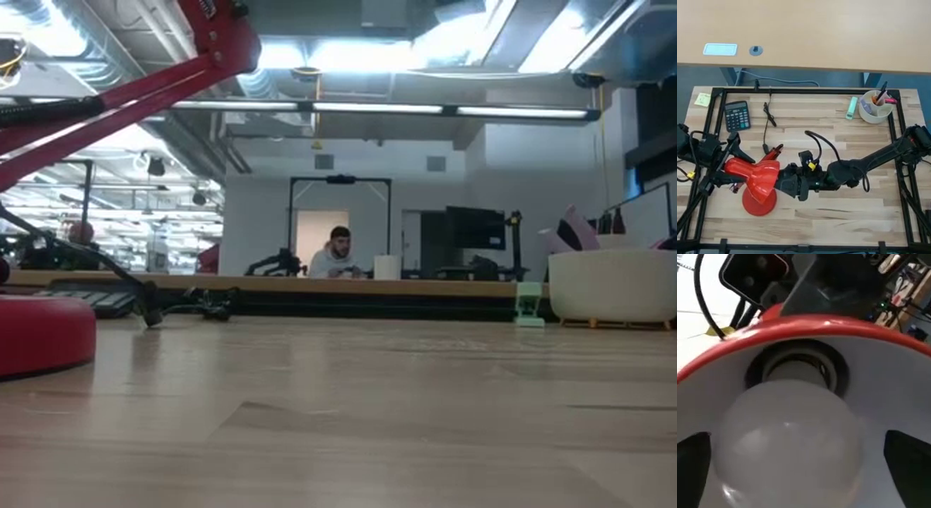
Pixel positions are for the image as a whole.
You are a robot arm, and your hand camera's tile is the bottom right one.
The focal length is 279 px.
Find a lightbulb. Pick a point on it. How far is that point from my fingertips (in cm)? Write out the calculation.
Where the fingertips would meet: at (802, 445), depth: about 10.9 cm
Lightbulb: at (789, 453), depth: about 9.2 cm
Forward = object depth - fingertip depth = 9.2 - 10.9 = -1.7 cm
Right of the fingertips: about -0.6 cm
Down from the fingertips: about 0.0 cm
Distance = sqrt(forward^2 + right^2 + down^2) = sqrt((-1.7)^2 + (-0.6)^2 + 0.0^2) = 1.8 cm
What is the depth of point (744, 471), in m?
0.095
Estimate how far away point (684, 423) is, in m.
0.114
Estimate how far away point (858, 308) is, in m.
0.152
